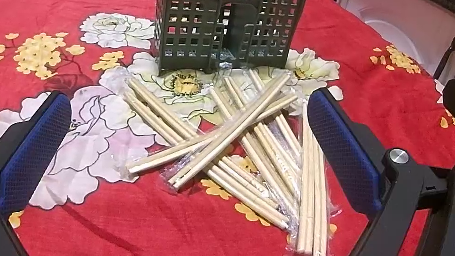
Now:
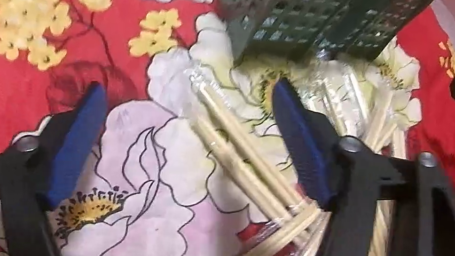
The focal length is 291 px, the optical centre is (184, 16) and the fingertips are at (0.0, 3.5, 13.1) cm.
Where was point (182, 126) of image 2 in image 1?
[117, 98]
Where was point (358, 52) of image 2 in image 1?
[265, 62]
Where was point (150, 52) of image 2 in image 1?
[103, 68]
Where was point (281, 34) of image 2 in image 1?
[184, 51]
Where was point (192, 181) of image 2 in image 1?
[119, 119]
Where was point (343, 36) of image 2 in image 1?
[237, 49]
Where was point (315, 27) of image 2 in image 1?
[206, 43]
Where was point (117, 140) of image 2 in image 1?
[78, 100]
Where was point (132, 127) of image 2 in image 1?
[87, 95]
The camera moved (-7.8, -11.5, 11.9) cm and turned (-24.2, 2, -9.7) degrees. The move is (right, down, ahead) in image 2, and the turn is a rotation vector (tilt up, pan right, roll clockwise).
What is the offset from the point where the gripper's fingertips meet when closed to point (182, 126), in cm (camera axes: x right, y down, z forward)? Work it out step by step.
Same point in image 1: (117, 98)
Lens distortion: small
With the camera's turn undone = (117, 98) rotated by (24.2, -2, 9.7) degrees = (105, -40)
Parallax in y = -40 - 126 = -166 px
Pixels from centre = -40 - 16 = -56 px
Depth = (focal length × move down - pixels from centre × move ahead) / parallax = (291 × (-11.5) - (-56) × 11.9) / (-166) = (-3346.5 - (-666.4)) / (-166) = -2680.1 / (-166) = 16.1 cm
Right of the camera ≈ -0.1 cm
Down from the camera ≈ 6.4 cm
From the fingertips = (right, down, depth) - fingertips = (-0.1, 6.4, 16.1) - (0.0, 3.5, 13.1) = (-0.1, 2.9, 3.0) cm
Would closing now pinch that exact spot? no
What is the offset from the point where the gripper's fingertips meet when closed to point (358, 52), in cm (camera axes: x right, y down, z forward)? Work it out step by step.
Same point in image 1: (265, 62)
Lens distortion: too large to triangulate
Depth by eye ≈ 23.9 cm
Right of the camera ≈ 16.5 cm
Down from the camera ≈ 3.5 cm
From the fingertips = (right, down, depth) - fingertips = (16.5, 3.5, 23.9) - (0.0, 3.5, 13.1) = (16.5, 0.0, 10.8) cm
Would closing now pinch that exact spot? no
